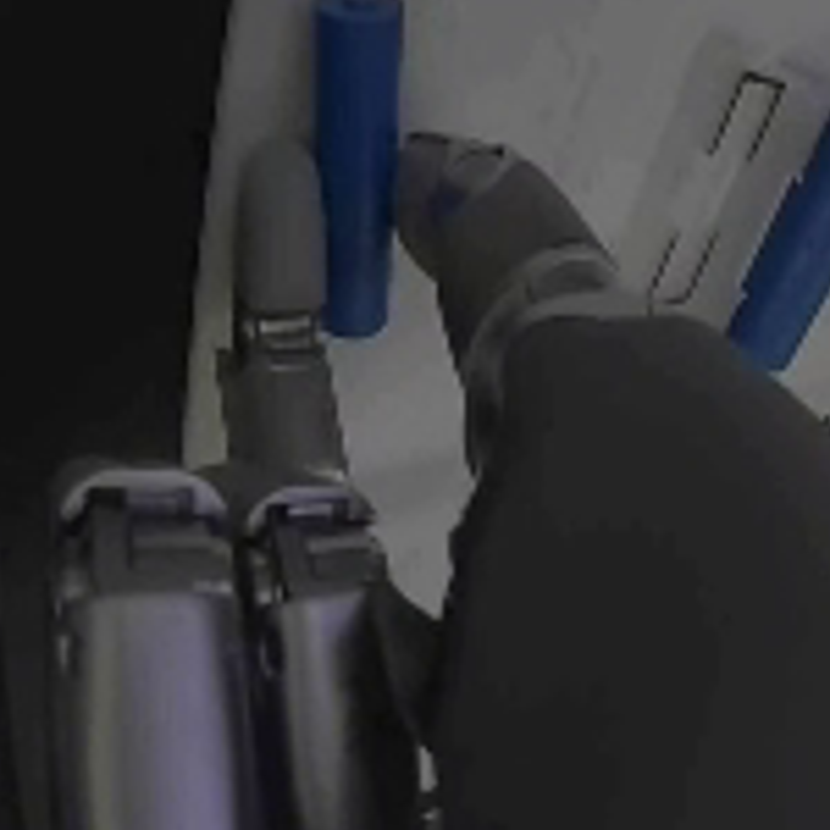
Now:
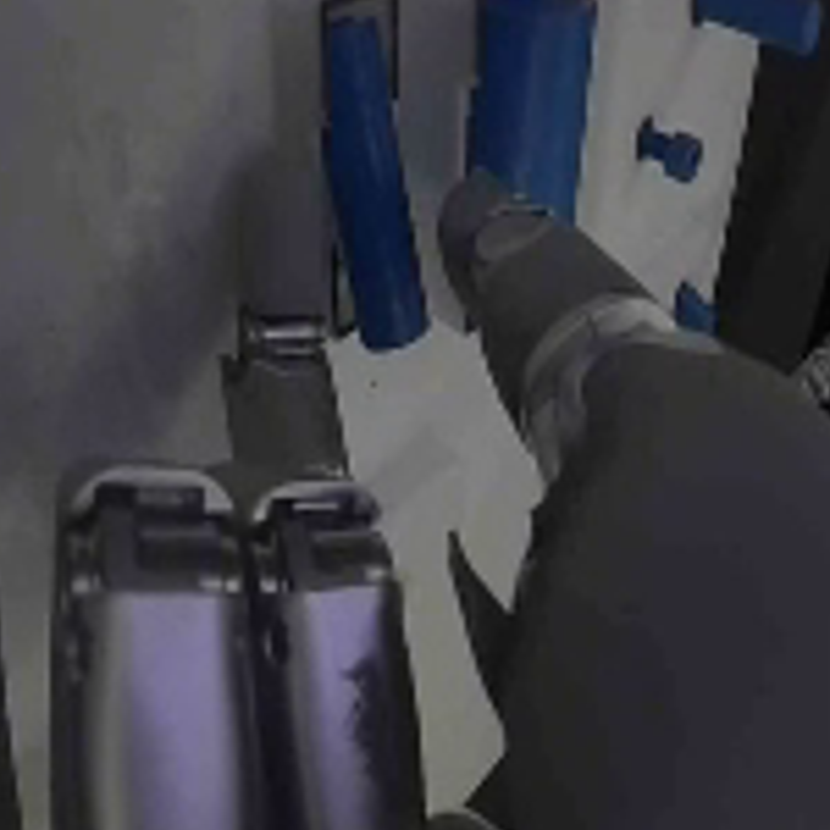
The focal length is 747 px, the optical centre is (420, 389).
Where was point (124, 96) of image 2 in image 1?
[601, 60]
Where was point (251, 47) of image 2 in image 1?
[676, 74]
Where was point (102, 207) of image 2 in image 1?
[558, 125]
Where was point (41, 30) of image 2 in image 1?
out of view
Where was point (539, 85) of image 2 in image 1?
out of view
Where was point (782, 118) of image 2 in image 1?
out of view
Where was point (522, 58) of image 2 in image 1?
out of view
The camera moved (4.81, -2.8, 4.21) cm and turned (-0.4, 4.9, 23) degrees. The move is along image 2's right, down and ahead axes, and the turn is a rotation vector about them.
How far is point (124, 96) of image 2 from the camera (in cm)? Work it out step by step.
In image 1: (601, 60)
Lens distortion: too large to triangulate
Estimated depth ≈ 11.0 cm
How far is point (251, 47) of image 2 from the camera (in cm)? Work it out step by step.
In image 1: (676, 74)
Lens distortion: too large to triangulate
Estimated depth ≈ 12.5 cm
